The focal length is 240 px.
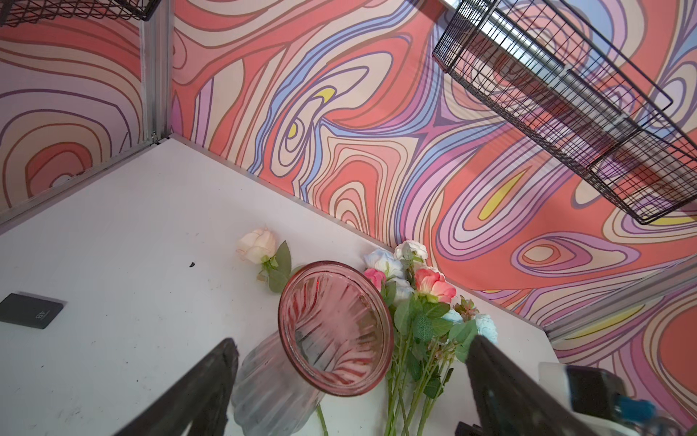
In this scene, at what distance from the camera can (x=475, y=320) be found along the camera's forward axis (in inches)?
17.84

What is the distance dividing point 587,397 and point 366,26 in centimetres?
51.2

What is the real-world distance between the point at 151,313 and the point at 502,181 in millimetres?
662

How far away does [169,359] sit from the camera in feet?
0.965

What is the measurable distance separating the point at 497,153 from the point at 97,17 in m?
0.704

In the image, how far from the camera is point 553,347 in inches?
29.87

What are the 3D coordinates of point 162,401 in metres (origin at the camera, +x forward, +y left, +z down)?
(0.064, 0.049, 0.046)

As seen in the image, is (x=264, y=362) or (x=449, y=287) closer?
(x=264, y=362)

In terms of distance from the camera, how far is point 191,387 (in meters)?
0.069

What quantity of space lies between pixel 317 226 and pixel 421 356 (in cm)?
32.0

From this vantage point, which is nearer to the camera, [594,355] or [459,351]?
[459,351]

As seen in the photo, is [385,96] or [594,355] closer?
[385,96]

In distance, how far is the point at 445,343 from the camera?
439mm

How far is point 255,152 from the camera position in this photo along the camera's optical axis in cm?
56.9

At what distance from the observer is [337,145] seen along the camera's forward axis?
0.538 meters

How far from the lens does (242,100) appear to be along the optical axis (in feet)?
1.668

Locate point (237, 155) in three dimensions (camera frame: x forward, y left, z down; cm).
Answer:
(57.9, 27.1, -13.0)
